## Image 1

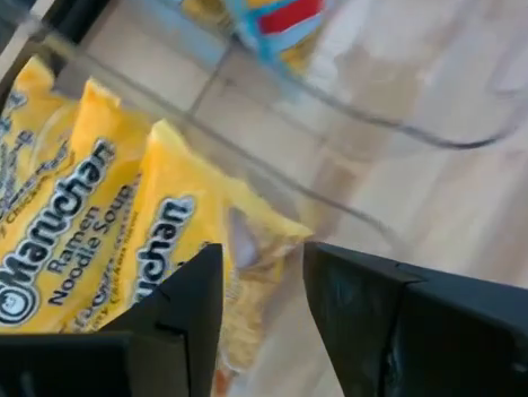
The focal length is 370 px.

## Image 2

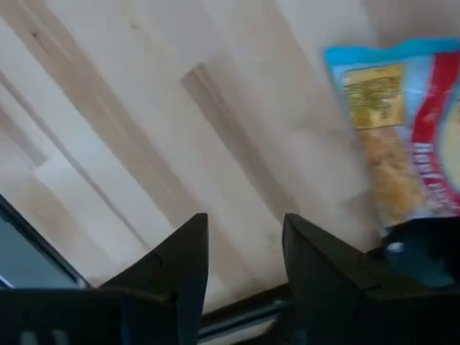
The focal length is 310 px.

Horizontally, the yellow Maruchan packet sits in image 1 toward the left.
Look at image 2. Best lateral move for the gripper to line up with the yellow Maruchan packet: right.
